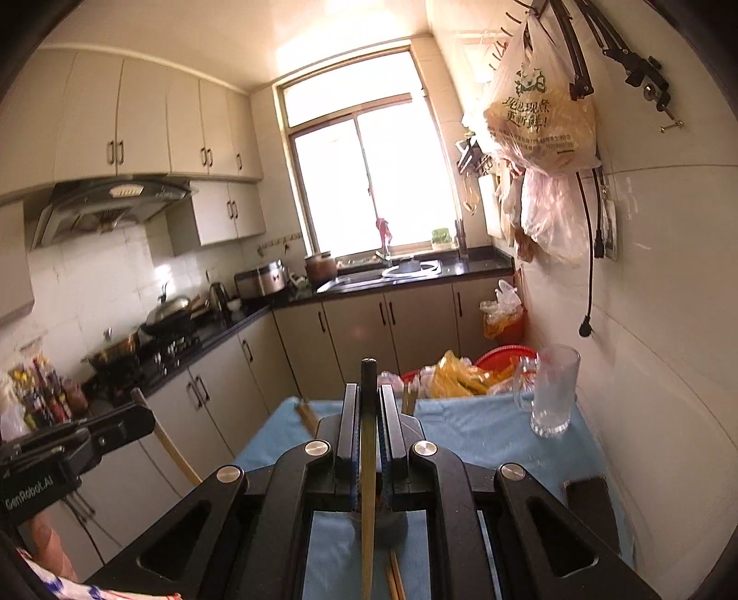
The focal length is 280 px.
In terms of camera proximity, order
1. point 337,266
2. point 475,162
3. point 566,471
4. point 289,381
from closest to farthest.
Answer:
point 566,471, point 475,162, point 289,381, point 337,266

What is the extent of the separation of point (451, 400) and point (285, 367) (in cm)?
142.6

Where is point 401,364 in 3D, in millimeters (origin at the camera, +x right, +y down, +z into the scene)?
(217, 269, 1658)

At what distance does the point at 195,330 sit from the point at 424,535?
5.173ft

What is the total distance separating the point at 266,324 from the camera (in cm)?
166.9

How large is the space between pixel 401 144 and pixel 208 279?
1735 millimetres

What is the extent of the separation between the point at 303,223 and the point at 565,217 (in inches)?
75.36

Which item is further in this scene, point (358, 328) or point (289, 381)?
point (289, 381)

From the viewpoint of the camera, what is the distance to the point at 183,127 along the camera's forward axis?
3.728ft

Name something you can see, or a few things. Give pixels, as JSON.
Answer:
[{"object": "empty glass mug", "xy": [554, 393]}]

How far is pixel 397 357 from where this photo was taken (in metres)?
1.646

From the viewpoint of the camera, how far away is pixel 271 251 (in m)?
2.200

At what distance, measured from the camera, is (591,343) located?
549mm

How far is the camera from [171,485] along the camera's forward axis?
81.0 cm

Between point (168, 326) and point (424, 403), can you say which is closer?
point (424, 403)

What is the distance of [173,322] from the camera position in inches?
47.44

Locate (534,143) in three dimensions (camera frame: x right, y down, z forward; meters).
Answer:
(0.309, -0.319, 0.372)

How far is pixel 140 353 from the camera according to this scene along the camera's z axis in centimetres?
118.6
